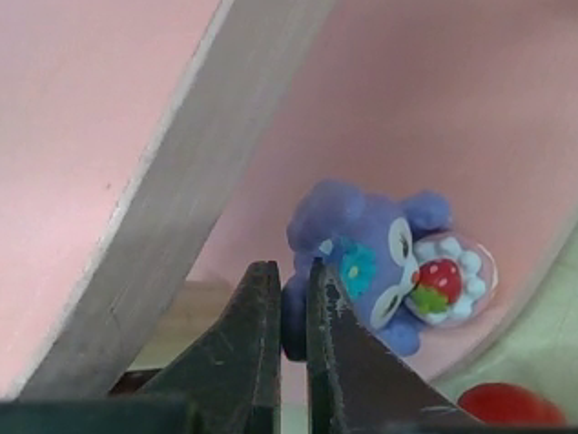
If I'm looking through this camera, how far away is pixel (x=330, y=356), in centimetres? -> 9.6 cm.
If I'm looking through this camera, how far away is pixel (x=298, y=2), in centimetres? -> 7.4 cm.
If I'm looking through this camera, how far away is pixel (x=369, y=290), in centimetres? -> 16.1 cm.
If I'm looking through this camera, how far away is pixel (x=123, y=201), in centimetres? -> 7.3 cm.
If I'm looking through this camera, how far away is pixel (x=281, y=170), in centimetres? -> 26.3 cm.
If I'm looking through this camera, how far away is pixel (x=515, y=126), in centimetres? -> 21.8 cm.
